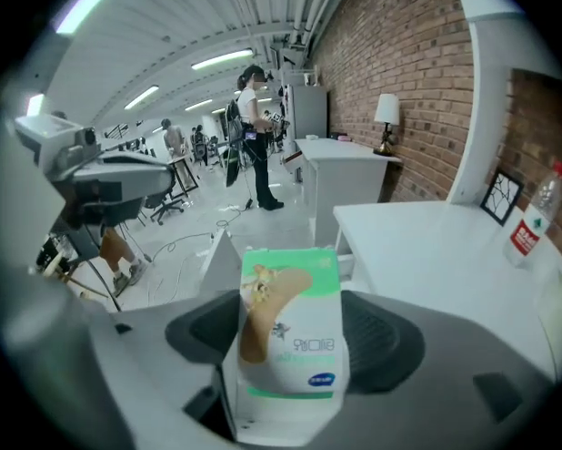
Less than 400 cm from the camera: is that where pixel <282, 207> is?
Yes
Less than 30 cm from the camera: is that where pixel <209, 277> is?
Yes
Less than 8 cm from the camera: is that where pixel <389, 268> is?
No
